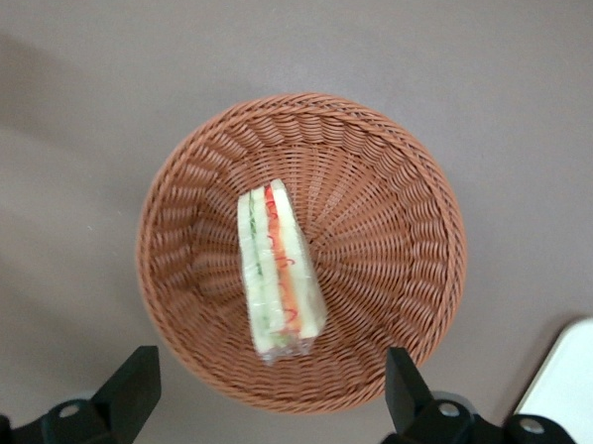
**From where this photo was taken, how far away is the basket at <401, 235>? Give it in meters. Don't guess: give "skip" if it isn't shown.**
That's 0.375m.

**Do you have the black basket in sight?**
nope

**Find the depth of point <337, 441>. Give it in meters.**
About 0.423m.

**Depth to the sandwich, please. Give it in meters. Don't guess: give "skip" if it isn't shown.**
Approximately 0.298m.

